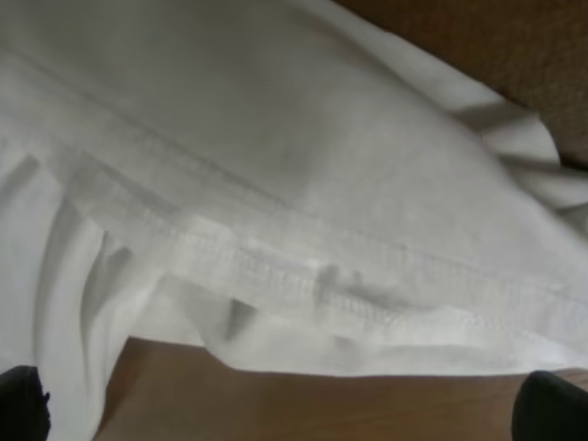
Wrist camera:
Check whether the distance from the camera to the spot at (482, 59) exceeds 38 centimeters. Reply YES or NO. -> NO
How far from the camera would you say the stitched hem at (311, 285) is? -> 18.9 centimeters
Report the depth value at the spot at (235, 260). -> 18.9 centimeters
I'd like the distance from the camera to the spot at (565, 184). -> 18.0 centimeters
